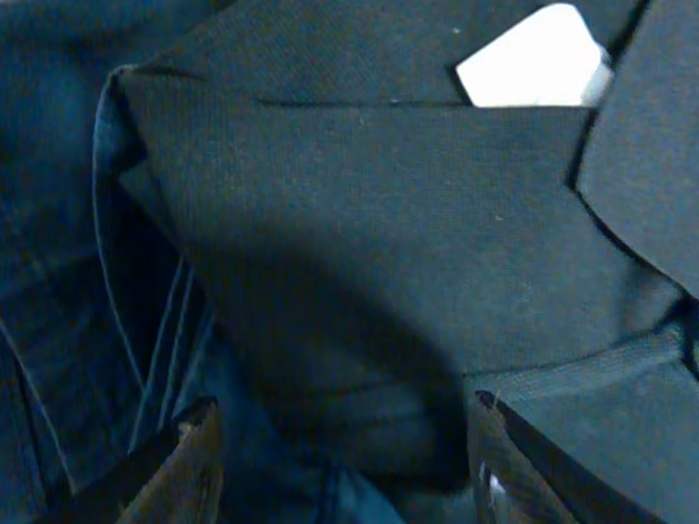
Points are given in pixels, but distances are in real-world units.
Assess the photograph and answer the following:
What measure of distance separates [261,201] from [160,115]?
0.030m

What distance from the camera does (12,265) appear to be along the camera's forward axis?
10.5cm

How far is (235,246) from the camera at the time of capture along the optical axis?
109mm

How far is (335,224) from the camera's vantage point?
0.366 ft

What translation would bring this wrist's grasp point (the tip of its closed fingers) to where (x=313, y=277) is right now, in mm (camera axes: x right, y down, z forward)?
(-7, -31, 17)

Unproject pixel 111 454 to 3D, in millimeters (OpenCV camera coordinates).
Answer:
(-55, 44, 107)

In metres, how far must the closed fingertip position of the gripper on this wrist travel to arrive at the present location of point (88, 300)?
0.068

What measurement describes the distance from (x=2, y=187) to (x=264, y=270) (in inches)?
2.52

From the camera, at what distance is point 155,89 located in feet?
0.346

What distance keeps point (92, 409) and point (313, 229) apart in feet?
0.216

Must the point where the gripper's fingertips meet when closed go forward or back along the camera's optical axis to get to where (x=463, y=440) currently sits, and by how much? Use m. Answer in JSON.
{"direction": "forward", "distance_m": 0.024}

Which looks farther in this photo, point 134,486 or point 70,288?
point 70,288

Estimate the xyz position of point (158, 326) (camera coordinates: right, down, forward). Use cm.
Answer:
(-4.6, 1.6, 11.2)

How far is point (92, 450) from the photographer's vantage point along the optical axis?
10.6 centimetres

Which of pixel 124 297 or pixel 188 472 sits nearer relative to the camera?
pixel 188 472

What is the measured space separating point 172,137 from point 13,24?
0.167ft

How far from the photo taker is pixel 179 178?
10.6 centimetres

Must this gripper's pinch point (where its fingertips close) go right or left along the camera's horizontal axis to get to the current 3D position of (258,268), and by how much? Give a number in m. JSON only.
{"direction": "left", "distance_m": 0.020}

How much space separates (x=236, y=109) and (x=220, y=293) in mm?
43

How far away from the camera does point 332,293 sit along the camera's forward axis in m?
0.113

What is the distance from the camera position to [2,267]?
10.4 cm

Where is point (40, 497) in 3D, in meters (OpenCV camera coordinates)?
(-0.070, 0.053, 0.105)

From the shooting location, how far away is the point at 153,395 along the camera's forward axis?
108mm

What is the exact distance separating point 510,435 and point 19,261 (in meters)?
0.110

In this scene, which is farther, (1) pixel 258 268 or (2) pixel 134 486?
(1) pixel 258 268
